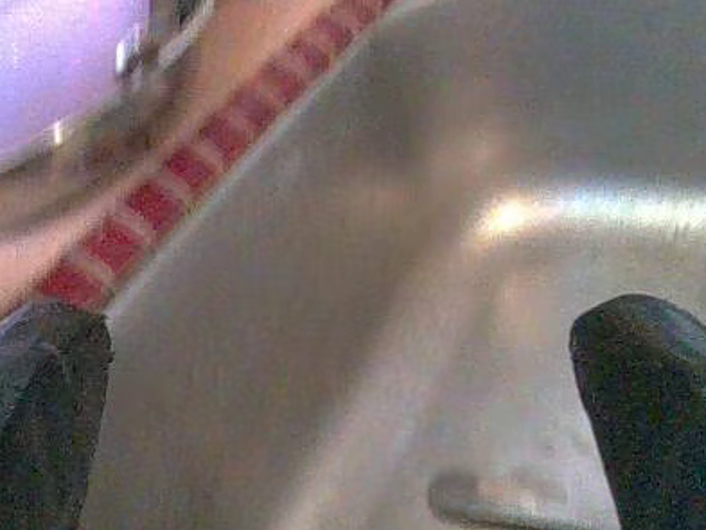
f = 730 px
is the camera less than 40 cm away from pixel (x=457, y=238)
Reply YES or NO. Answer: YES
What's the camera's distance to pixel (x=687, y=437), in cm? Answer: about 7.6 cm
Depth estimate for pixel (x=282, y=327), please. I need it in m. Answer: about 0.257 m
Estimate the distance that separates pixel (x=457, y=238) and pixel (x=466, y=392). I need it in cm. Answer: about 7.1 cm
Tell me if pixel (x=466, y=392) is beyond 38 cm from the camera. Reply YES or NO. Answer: NO
